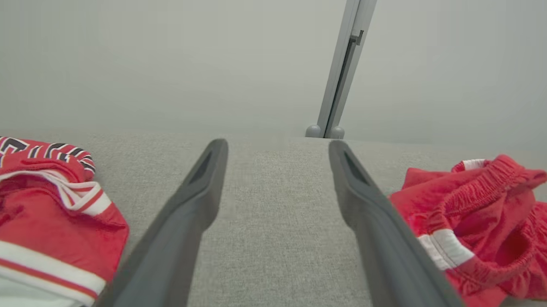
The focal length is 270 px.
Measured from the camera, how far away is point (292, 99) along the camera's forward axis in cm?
68.2

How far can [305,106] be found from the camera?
0.698 metres

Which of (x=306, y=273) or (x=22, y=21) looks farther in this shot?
(x=22, y=21)

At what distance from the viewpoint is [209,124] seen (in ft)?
2.314

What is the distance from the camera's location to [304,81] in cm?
65.6

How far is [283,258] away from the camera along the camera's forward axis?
0.233 m

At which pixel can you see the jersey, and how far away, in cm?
(20, 203), 18.5 cm

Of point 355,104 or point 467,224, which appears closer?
point 467,224

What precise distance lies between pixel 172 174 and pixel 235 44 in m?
0.395

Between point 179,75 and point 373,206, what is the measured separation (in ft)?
2.098

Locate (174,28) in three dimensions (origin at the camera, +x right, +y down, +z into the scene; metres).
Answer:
(-0.216, -0.273, 0.568)

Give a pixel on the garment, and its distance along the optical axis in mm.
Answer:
(494,224), 186 mm

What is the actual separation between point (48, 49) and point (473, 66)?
1.032 meters

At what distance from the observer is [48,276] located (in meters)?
0.173

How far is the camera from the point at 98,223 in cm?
20.7

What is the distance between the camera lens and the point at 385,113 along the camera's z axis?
2.395ft

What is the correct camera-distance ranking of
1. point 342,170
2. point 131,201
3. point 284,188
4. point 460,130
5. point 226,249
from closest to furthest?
point 342,170, point 226,249, point 131,201, point 284,188, point 460,130

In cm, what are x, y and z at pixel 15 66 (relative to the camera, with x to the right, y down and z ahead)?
(-58.0, -19.6, 58.6)

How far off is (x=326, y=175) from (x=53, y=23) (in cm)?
64.6
